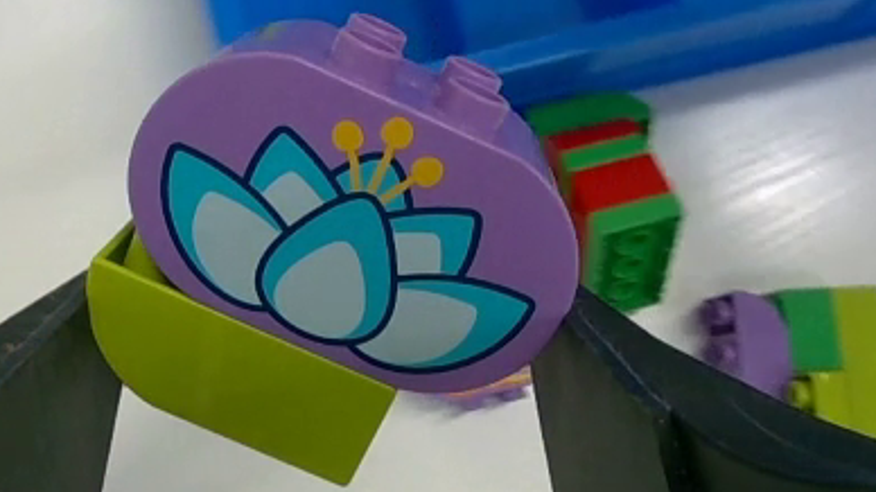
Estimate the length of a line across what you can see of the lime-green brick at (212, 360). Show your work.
Physical size ≈ 4.7 cm
Edges: (87, 283), (364, 454)
Apparent size = sqrt((364 - 87)^2 + (454 - 283)^2) = 326 px
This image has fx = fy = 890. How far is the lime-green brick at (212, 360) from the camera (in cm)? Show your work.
Depth = focal length * physical size / apparent size = 890 * 4.7 / 326 = 12.8 cm
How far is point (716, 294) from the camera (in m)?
0.370
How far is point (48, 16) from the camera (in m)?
0.407
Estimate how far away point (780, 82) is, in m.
0.391
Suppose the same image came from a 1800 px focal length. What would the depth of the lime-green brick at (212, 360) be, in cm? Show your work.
Depth = focal length * physical size / apparent size = 1800 * 4.7 / 326 = 26.0 cm
